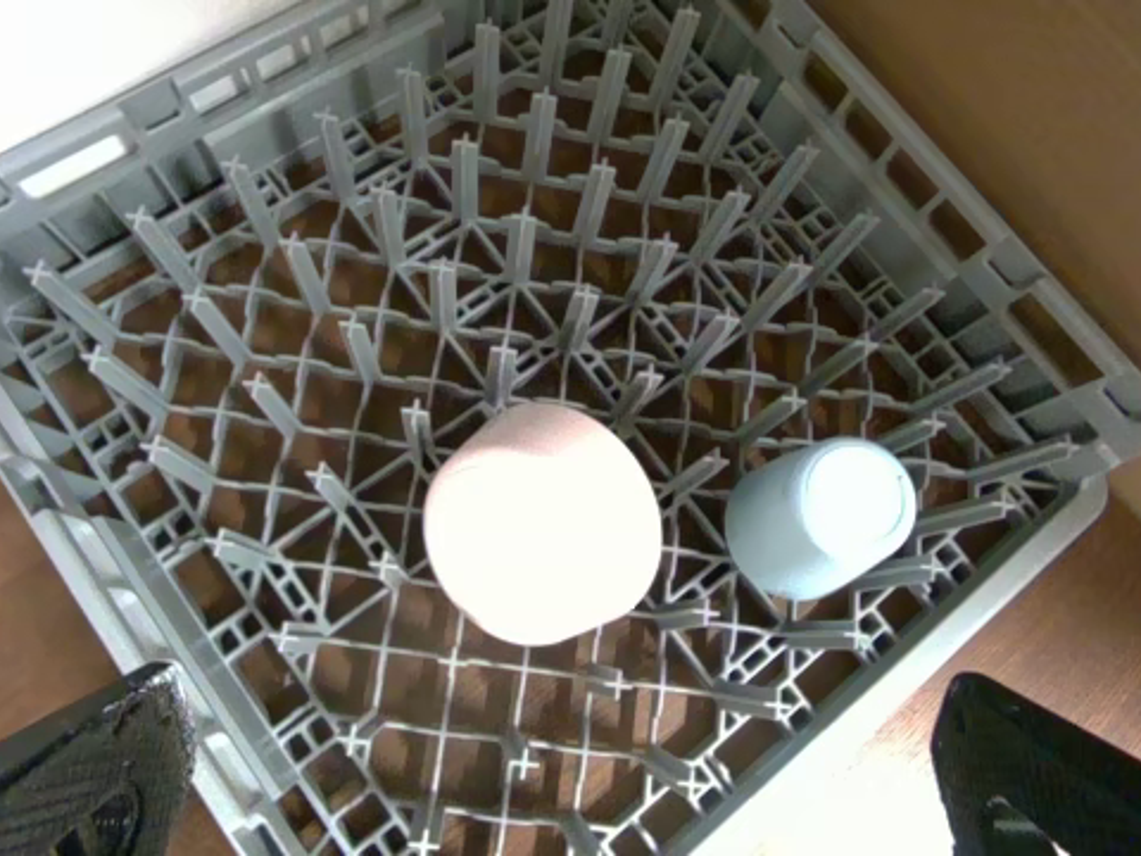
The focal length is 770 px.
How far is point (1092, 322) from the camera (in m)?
0.412
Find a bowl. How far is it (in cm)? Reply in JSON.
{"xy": [540, 524], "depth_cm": 35.8}
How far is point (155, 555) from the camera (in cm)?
41.1
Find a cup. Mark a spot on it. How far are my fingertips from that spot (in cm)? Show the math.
Where the fingertips would meet: at (550, 708), depth ≈ 9.5 cm
Cup: at (821, 517), depth ≈ 34.3 cm
Ahead = object depth - fingertip depth = 34.3 - 9.5 = 24.8 cm
Right of the fingertips ≈ 12.0 cm
Down from the fingertips ≈ 0.6 cm
Straight-line distance = √(ahead² + right² + down²) = √(24.8² + 12.0² + 0.6²) = 27.6 cm
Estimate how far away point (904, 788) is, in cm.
44.1
